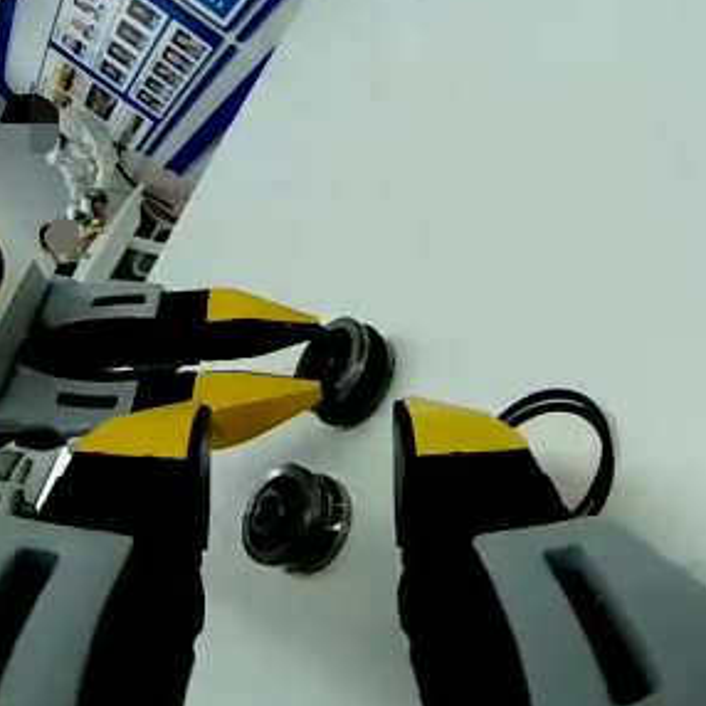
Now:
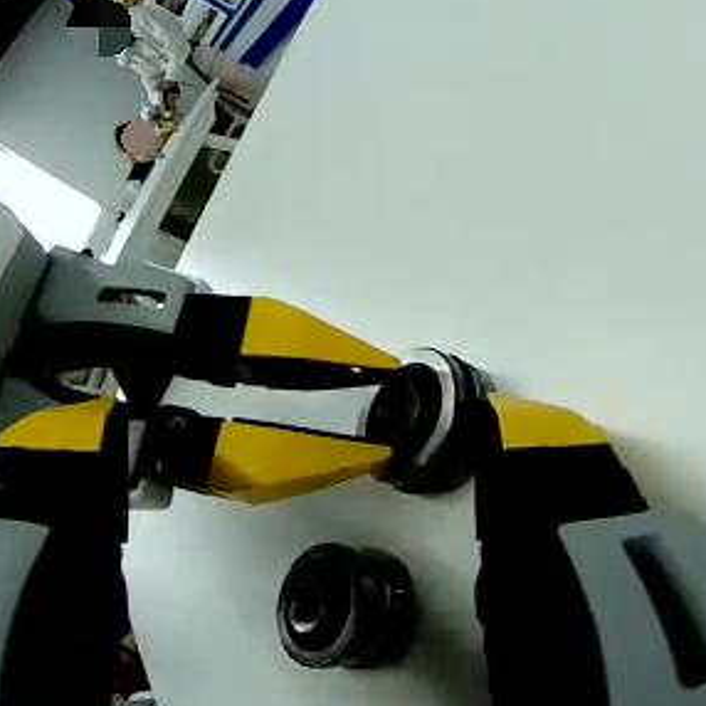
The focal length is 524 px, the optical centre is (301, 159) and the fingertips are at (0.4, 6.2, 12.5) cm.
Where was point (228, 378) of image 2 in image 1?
[198, 355]
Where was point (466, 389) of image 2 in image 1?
[372, 346]
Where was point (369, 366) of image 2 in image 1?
[298, 322]
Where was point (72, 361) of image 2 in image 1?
[75, 351]
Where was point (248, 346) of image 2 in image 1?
[210, 317]
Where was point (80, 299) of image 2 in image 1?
[77, 307]
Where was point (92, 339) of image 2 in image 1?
[90, 331]
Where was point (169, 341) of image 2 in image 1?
[152, 323]
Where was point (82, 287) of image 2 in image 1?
[78, 299]
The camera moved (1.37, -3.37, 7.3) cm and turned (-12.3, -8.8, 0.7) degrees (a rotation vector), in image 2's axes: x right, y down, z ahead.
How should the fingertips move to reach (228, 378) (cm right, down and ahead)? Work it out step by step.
In image 1: (198, 355)
Lens distortion: significant, but it mostly cancels in the depth
Corrected for the turn = (198, 355) rotated by (12.3, 8.8, -0.7) degrees = (285, 233)
Parallax in y = 233 - 378 = -145 px
Pixels from centre = 233 - 159 = 74 px
Depth = (focal length * move down - pixels from centre * move ahead) / parallax = (524 * (-3.37) - 74 * 7.3) / (-145) = (-1765.88 - 540.2) / (-145) = -2306.08 / (-145) = 15.9 cm
Right of the camera: about -2.4 cm
Down from the camera: about 7.1 cm
From the fingertips = (right, down, depth) - fingertips = (-2.4, 7.1, 15.9) - (0.4, 6.2, 12.5) = (-2.8, 0.9, 3.4) cm
Would closing now pinch that exact spot? no
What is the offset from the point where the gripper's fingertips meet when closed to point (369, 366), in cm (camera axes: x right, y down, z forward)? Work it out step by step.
In image 1: (298, 322)
Lens distortion: small
Corrected for the turn = (298, 322) rotated by (12.3, 8.8, -0.7) degrees = (379, 205)
Parallax in y = 205 - 366 = -161 px
Pixels from centre = 205 - 159 = 46 px
Depth = (focal length * move down - pixels from centre * move ahead) / parallax = (524 * (-3.37) - 46 * 7.3) / (-161) = (-1765.88 - 335.8) / (-161) = -2101.68 / (-161) = 13.1 cm
Right of the camera: about 1.8 cm
Down from the camera: about 5.5 cm
From the fingertips = (right, down, depth) - fingertips = (1.8, 5.5, 13.1) - (0.4, 6.2, 12.5) = (1.4, -0.7, 0.6) cm
Would closing now pinch that exact spot? maybe
